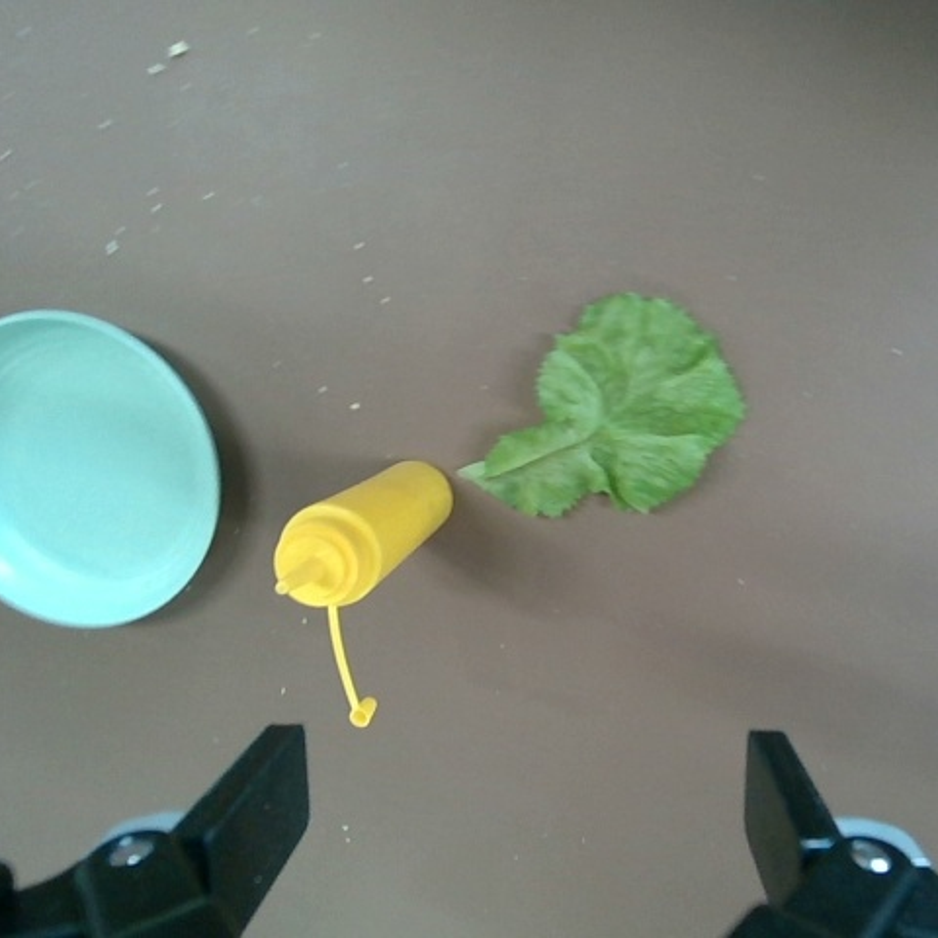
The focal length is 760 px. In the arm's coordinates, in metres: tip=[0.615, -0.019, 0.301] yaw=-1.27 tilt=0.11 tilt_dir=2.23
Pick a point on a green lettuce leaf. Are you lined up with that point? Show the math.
Green lettuce leaf: at (641, 399)
Going straight down, the gripper lands at: (611, 497)
Offset right in the picture ≈ 0.019 m
Offset up in the picture ≈ 0.057 m
Picture right, in the arm's axes = (cos(yaw), sin(yaw)) = (cos(-1.27), sin(-1.27)) = (0.296, -0.955)
Picture up, in the arm's axes = (-sin(yaw), cos(yaw)) = (0.955, 0.296)
Move = offset right × picture right + offset up × picture up = 0.019 × (0.296, -0.955) + 0.057 × (0.955, 0.296) = (0.060, -0.001) m
Target = tip + move = (0.615, -0.019) + (0.060, -0.001) = (0.675, -0.020) m
Length of the move = √(0.060² + (-0.001)²) = 0.060 m
Lined up (within 0.02 m)? 0.060 ≥ 0.02, so no
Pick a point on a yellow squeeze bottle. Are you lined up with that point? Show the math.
Yellow squeeze bottle: at (337, 548)
Going straight down, the gripper lands at: (611, 497)
Offset right in the picture ≈ -0.110 m
Offset up in the picture ≈ 0.004 m
Picture right, in the arm's axes = (cos(yaw), sin(yaw)) = (cos(-1.27), sin(-1.27)) = (0.296, -0.955)
Picture up, in the arm's axes = (-sin(yaw), cos(yaw)) = (0.955, 0.296)
Move = offset right × picture right + offset up × picture up = -0.110 × (0.296, -0.955) + 0.004 × (0.955, 0.296) = (-0.029, 0.106) m
Target = tip + move = (0.615, -0.019) + (-0.029, 0.106) = (0.586, 0.087) m
Length of the move = √((-0.029)² + 0.106²) = 0.110 m
Lined up (within 0.02 m)? 0.110 ≥ 0.02, so no
